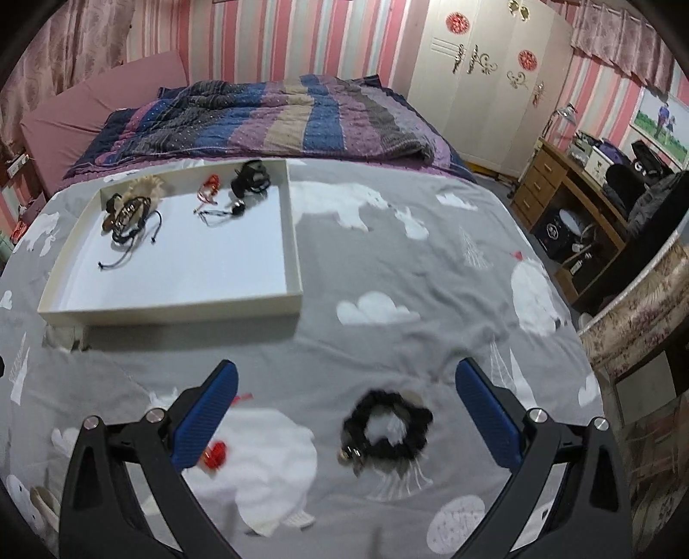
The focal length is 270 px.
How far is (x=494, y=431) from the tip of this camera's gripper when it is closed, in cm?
7.9

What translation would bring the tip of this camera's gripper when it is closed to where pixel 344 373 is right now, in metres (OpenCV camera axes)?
(-0.002, 0.040, 0.085)

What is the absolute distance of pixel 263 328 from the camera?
0.227 m

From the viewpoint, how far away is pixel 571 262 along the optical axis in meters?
1.421

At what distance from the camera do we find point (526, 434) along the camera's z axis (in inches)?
2.26

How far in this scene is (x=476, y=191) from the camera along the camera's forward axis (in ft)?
1.462

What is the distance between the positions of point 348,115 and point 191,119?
34.62 inches

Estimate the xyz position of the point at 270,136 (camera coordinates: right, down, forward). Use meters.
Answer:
(-0.306, -0.601, 0.941)

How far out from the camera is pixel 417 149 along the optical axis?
957 mm

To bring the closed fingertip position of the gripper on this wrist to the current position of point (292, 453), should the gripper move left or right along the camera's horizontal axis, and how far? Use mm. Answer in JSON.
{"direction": "left", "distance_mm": 40}

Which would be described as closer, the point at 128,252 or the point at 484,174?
the point at 128,252

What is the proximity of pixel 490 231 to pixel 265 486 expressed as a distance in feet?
1.435

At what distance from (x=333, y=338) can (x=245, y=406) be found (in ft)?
0.320

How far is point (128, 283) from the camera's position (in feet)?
0.740

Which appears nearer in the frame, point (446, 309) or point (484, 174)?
point (446, 309)

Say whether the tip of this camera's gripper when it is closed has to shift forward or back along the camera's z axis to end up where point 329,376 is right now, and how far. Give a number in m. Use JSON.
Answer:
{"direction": "forward", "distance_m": 0.082}

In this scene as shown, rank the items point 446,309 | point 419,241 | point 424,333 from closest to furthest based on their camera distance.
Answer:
point 424,333
point 446,309
point 419,241

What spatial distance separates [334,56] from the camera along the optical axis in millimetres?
1886

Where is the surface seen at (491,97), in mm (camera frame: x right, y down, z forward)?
(1331, -1685, 1690)

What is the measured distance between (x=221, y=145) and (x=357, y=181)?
0.835m

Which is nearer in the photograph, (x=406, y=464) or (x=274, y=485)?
(x=274, y=485)

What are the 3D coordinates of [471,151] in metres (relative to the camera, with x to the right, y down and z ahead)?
(1.260, -1.309, 2.184)

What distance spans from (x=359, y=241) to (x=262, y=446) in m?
0.239

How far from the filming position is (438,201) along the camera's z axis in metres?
0.393

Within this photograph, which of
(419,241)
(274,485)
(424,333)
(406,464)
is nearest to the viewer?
(274,485)

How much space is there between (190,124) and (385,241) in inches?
53.78

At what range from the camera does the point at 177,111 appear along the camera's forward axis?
1.129 metres
